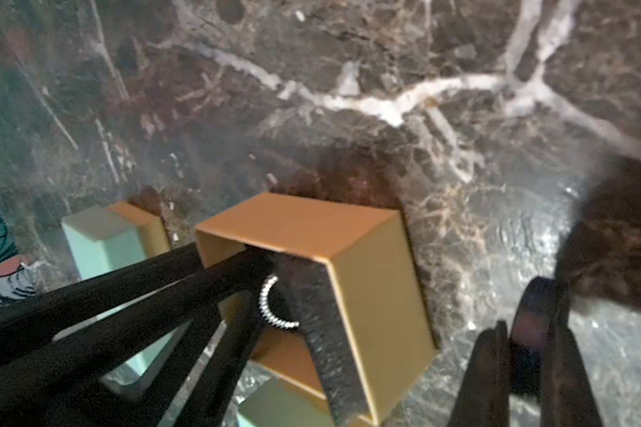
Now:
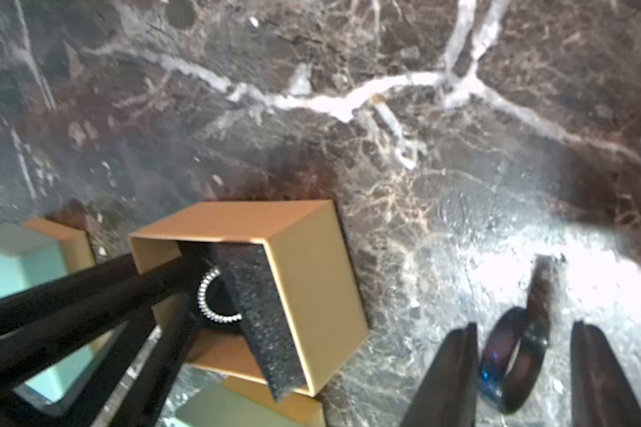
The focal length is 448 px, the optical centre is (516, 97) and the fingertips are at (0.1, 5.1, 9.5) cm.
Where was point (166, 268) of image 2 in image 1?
[230, 263]
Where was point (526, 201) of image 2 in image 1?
[601, 229]
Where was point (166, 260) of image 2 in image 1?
[230, 255]
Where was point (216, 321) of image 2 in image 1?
[277, 326]
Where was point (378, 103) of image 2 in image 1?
[430, 107]
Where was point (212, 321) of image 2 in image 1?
[273, 326]
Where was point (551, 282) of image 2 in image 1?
[630, 324]
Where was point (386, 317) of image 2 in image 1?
[442, 336]
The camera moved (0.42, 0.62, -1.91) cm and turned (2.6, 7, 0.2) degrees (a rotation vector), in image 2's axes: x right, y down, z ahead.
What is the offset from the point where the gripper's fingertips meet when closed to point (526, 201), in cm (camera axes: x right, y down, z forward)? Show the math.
In image 1: (601, 229)
Lens distortion: small
Corrected for the turn = (601, 229) rotated by (-2.6, -7, -0.2) degrees = (547, 249)
Parallax in y = 249 - 201 = 48 px
Pixels from centre = 249 - 97 = 152 px
Depth = (focal length * move down - pixels from centre * move ahead) / parallax = (448 * 0.62 - 152 * (-1.91)) / 48 = (277.76 - (-290.32)) / 48 = 568.08 / 48 = 11.8 cm
Right of the camera ~ 0.3 cm
Down from the camera ~ 2.5 cm
From the fingertips = (right, down, depth) - fingertips = (0.3, 2.5, 11.8) - (0.1, 5.1, 9.5) = (0.2, -2.6, 2.3) cm
Between the fingers? no
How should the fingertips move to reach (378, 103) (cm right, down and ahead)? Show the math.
In image 1: (430, 107)
Lens distortion: small
Corrected for the turn = (430, 107) rotated by (-2.6, -7, -0.2) degrees = (371, 128)
Parallax in y = 128 - 103 = 25 px
Pixels from centre = 128 - 97 = 31 px
Depth = (focal length * move down - pixels from centre * move ahead) / parallax = (448 * 0.62 - 31 * (-1.91)) / 25 = (277.76 - (-59.21)) / 25 = 336.97 / 25 = 13.5 cm
Right of the camera = (x - centre x) * depth / focal length = (378 - 516) * 13.5 / 448 = -4.2 cm
Down from the camera = (y - centre y) * depth / focal length = (103 - 97) * 13.5 / 448 = 0.2 cm
From the fingertips = (right, down, depth) - fingertips = (-4.2, 0.2, 13.5) - (0.1, 5.1, 9.5) = (-4.3, -4.9, 4.0) cm
Between the fingers? no
